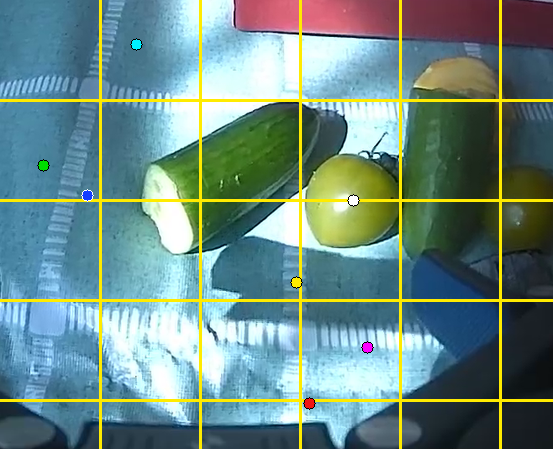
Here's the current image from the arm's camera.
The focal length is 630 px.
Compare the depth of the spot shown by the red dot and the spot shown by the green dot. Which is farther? The spot shown by the green dot
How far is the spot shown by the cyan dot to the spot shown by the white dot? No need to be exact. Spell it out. Fourteen centimetres
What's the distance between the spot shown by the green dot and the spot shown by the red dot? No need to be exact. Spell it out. Fourteen centimetres
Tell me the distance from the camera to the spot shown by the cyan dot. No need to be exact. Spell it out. Twenty-eight centimetres
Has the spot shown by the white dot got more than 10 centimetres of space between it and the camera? Yes
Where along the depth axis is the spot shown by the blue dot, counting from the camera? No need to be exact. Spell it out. Twenty-four centimetres
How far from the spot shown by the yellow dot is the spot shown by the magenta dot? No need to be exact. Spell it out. Four centimetres
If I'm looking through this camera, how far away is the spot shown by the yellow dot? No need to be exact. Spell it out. Twenty-three centimetres
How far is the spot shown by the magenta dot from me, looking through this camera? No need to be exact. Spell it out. Twenty-two centimetres
